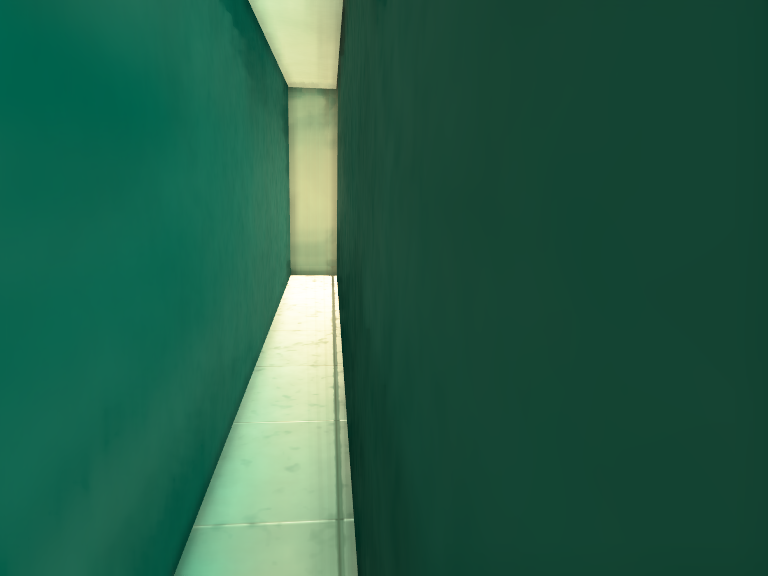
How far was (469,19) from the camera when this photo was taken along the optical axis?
130 millimetres

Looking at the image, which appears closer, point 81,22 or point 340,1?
point 81,22

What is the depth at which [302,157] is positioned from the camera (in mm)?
2335

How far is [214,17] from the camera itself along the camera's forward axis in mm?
819

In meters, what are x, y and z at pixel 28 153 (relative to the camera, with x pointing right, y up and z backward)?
(-0.219, 0.083, -0.314)

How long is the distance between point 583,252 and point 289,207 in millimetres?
2366

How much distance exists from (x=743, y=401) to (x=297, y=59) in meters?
1.861

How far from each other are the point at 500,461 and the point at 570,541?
31 mm

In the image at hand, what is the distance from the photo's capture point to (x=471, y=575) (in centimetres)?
12.6

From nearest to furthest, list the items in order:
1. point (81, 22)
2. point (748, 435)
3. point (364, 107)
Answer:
point (748, 435) → point (81, 22) → point (364, 107)

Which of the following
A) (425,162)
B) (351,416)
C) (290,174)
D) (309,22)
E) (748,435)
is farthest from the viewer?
(290,174)

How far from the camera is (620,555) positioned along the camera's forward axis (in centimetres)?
6.2

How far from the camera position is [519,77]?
0.313 ft

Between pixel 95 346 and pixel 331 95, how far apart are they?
2.095 m

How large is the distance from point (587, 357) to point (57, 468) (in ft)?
1.286

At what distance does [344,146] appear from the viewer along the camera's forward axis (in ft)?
4.007

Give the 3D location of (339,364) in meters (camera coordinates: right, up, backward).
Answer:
(-0.114, -0.197, -1.308)

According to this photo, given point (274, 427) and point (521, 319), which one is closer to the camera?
point (521, 319)

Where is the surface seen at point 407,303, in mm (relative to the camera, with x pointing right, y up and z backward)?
(11, -7, -231)

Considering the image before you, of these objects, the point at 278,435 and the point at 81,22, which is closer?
the point at 81,22

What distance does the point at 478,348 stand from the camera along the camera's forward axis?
121 mm

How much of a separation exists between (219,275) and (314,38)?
2.943ft

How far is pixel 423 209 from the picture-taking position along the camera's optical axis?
192 mm
